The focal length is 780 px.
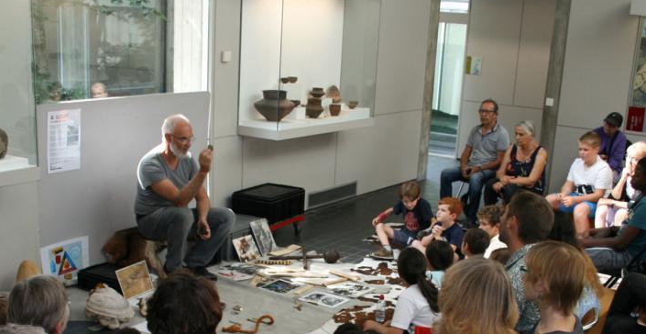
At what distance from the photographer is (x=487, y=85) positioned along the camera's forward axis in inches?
516

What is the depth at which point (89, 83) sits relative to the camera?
6.47 meters

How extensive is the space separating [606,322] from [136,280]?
3548 mm

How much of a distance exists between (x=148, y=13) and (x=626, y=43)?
6154 mm

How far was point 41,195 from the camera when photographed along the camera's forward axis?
608cm

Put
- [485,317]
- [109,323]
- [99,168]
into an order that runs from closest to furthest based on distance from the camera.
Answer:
[485,317] → [109,323] → [99,168]

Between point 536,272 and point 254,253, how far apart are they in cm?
413

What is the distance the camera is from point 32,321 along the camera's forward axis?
10.0ft

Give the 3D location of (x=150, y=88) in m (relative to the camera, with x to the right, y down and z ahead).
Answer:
(-1.60, -0.73, 7.13)

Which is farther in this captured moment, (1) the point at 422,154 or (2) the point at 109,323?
(1) the point at 422,154

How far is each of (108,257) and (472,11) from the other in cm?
852

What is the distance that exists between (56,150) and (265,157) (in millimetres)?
2818

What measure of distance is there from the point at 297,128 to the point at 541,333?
5.09 metres

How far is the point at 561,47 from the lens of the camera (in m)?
10.3

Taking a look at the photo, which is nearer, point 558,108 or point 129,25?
point 129,25

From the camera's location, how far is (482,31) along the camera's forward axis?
13081 mm

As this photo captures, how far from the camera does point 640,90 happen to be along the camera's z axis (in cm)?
989

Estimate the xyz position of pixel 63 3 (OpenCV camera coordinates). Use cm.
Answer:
(-209, -132, 618)

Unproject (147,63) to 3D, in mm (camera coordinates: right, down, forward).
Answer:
(-1615, -951, 7094)

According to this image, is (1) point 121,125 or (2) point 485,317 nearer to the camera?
(2) point 485,317

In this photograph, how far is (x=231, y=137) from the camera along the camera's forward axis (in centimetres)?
798

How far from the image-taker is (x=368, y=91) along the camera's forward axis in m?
9.64

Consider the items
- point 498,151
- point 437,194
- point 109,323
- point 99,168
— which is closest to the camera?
point 109,323
